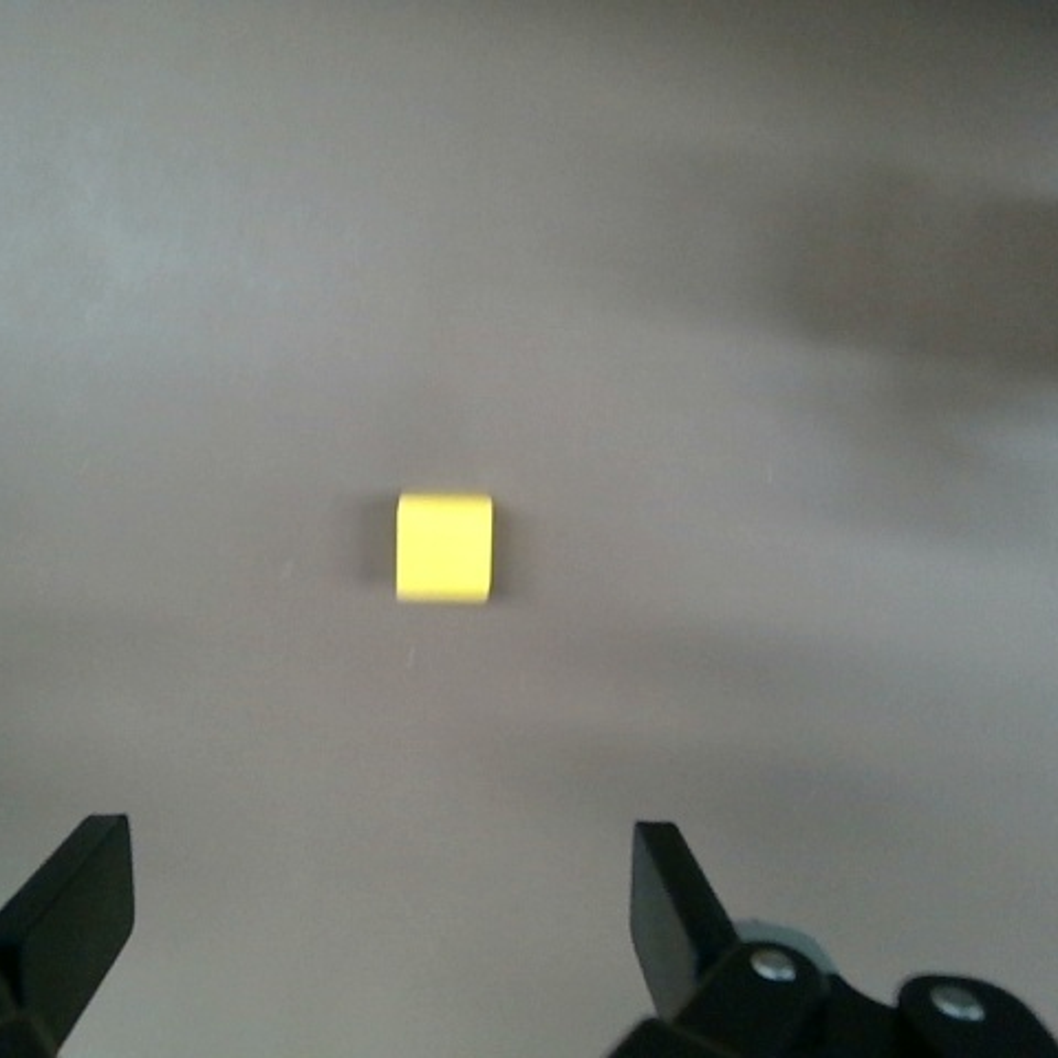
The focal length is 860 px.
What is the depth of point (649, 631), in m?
0.503
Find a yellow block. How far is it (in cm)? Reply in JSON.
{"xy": [444, 530], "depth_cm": 44.2}
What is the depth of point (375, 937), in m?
0.533
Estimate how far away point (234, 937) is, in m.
0.534
